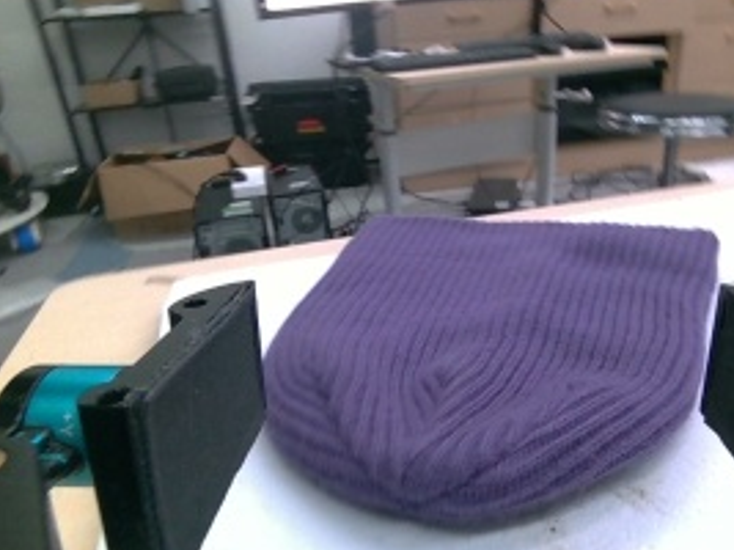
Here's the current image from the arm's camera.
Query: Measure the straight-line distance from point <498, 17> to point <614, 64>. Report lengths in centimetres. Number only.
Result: 108.7
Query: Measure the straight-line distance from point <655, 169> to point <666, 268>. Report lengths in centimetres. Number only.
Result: 272.6
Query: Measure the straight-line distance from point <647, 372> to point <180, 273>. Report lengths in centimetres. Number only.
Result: 35.3
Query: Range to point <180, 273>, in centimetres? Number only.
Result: 46.8
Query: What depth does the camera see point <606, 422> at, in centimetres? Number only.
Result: 19.0
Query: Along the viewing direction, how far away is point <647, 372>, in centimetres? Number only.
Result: 22.2
